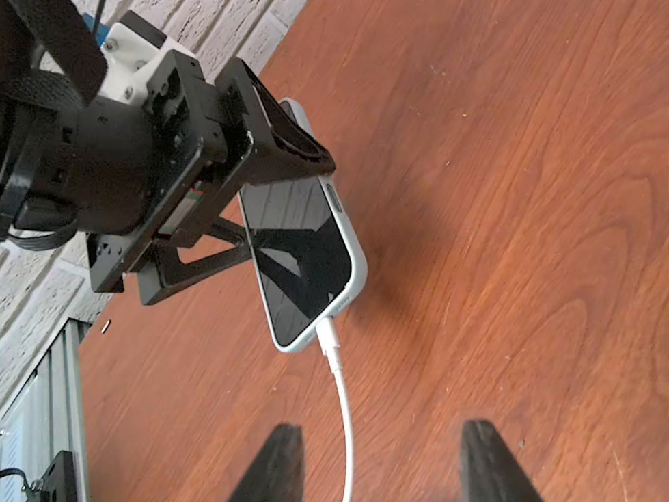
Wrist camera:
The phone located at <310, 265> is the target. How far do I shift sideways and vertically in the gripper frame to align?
45mm to the left, then 68mm down
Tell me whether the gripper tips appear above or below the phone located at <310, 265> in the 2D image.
below
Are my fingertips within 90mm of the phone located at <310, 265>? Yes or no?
no
